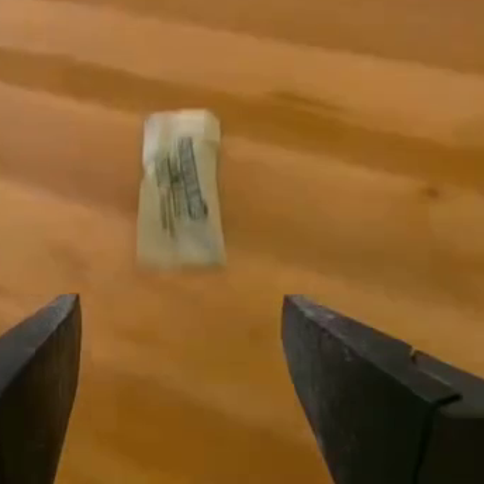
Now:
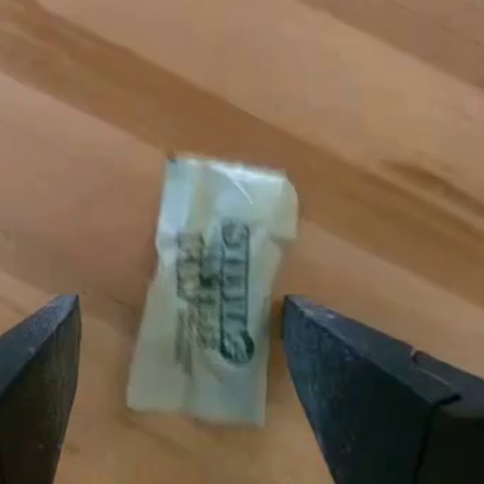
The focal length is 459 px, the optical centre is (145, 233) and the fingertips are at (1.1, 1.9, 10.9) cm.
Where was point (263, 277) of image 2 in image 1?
[205, 165]
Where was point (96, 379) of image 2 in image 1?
[117, 250]
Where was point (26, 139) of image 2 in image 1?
[70, 125]
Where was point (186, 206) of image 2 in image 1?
[157, 139]
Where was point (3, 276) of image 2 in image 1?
[63, 200]
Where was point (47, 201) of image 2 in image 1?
[83, 154]
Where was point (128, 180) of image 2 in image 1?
[124, 133]
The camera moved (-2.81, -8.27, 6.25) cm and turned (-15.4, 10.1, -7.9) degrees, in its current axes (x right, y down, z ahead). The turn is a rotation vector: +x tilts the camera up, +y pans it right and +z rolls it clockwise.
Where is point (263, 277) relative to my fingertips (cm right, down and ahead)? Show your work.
In image 1: (205, 165)
Lens distortion: small
Without the rotation = (205, 165) rotated by (15.4, -10.1, 7.9) degrees = (143, 36)
Shift in y = 36 − 277 = -241 px
Pixels from centre = 36 − 233 = -197 px
Depth = (focal length × move down − pixels from centre × move ahead) ÷ shift = (459 × (-8.27) − (-197) × 6.25) ÷ (-241) = (-3795.93 − (-1231.25)) ÷ (-241) = -2564.68 ÷ (-241) = 10.6 cm
Right of the camera = (x − centre x) × depth ÷ focal length = (263 − 145) × 10.6 ÷ 459 = 2.7 cm
Down from the camera = (y − centre y) × depth ÷ focal length = (277 − 233) × 10.6 ÷ 459 = 1.0 cm
From the fingertips = (right, down, depth) − fingertips = (2.7, 1.0, 10.6) − (1.1, 1.9, 10.9) = (1.6, -0.9, -0.3) cm
Would the fingertips close on that exact spot? yes
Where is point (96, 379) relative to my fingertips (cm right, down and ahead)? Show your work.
In image 1: (117, 250)
Lens distortion: small
Without the rotation = (117, 250) rotated by (15.4, -10.1, 7.9) degrees = (38, 113)
Shift in y = 113 − 379 = -266 px
Pixels from centre = 113 − 233 = -120 px
Depth = (focal length × move down − pixels from centre × move ahead) ÷ shift = (459 × (-8.27) − (-120) × 6.25) ÷ (-266) = (-3795.93 − (-750)) ÷ (-266) = -3045.93 ÷ (-266) = 11.5 cm
Right of the camera = (x − centre x) × depth ÷ focal length = (96 − 145) × 11.5 ÷ 459 = -1.2 cm
Down from the camera = (y − centre y) × depth ÷ focal length = (379 − 233) × 11.5 ÷ 459 = 3.7 cm
From the fingertips = (right, down, depth) − fingertips = (-1.2, 3.7, 11.5) − (1.1, 1.9, 10.9) = (-2.3, 1.8, 0.6) cm
Would the fingertips close on that exact spot? no
